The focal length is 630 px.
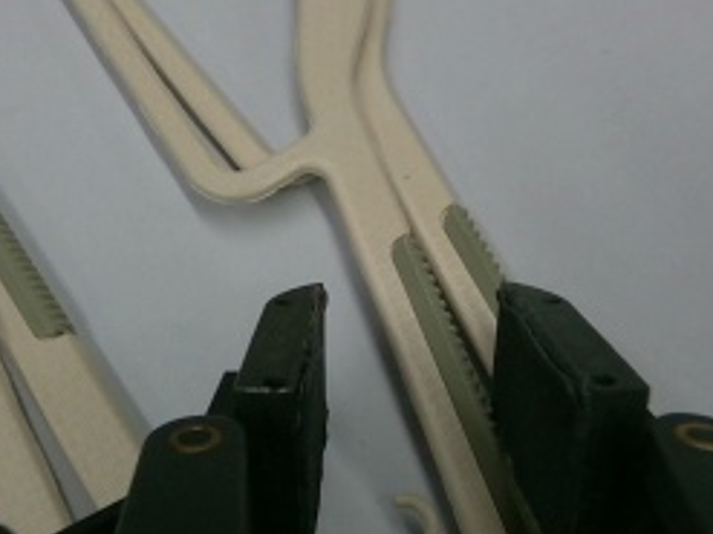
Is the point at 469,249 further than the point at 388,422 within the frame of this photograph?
Yes

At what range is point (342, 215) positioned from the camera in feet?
0.387

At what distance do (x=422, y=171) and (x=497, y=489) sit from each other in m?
0.066

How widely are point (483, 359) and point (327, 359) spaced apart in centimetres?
2.4

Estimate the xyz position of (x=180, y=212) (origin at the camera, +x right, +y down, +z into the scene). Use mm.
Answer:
(-36, -11, 130)

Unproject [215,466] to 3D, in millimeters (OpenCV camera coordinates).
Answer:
(-14, 20, 61)

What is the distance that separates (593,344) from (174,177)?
93 millimetres

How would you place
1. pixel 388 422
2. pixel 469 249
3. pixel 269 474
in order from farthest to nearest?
pixel 469 249 > pixel 388 422 > pixel 269 474

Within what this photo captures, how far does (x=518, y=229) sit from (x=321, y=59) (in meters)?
0.056

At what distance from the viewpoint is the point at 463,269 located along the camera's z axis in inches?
4.19

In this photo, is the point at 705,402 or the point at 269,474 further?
the point at 705,402

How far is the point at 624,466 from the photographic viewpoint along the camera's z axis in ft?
0.224

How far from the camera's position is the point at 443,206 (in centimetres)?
12.6

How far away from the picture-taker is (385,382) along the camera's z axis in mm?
96

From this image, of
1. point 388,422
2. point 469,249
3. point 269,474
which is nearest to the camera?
point 269,474

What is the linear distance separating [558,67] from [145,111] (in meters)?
0.091

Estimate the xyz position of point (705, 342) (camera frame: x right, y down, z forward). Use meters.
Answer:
(0.066, 0.014, 0.117)

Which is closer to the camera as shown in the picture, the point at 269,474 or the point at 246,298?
the point at 269,474

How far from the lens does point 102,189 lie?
5.20 inches

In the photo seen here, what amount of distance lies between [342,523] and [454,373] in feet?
0.089

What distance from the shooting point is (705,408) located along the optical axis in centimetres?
11.2

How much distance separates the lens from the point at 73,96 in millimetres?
141

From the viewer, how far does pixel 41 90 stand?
142 mm
